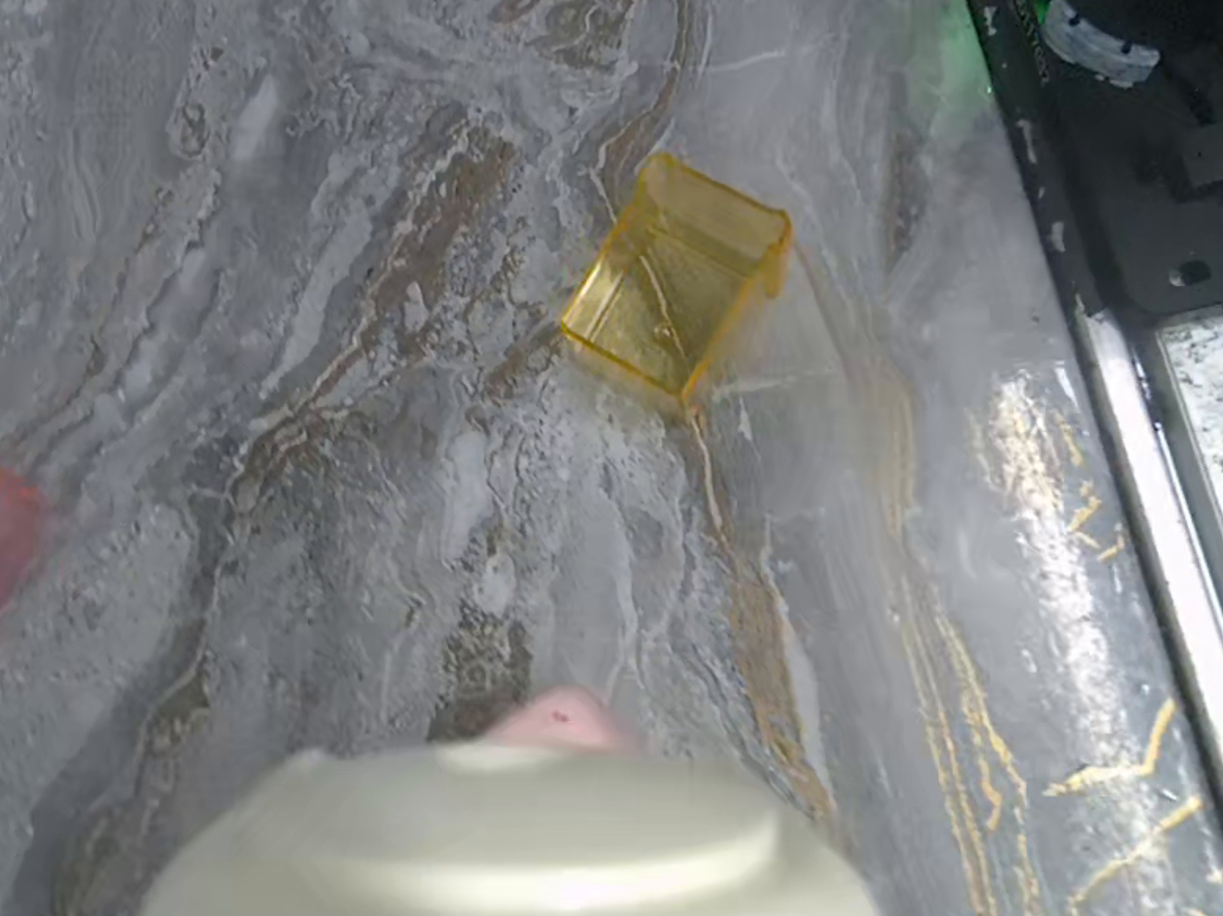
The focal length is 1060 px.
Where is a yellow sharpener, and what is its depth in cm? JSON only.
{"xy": [698, 247], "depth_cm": 33.3}
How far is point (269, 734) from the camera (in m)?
0.321
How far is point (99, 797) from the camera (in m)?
0.326
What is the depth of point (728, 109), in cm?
34.3
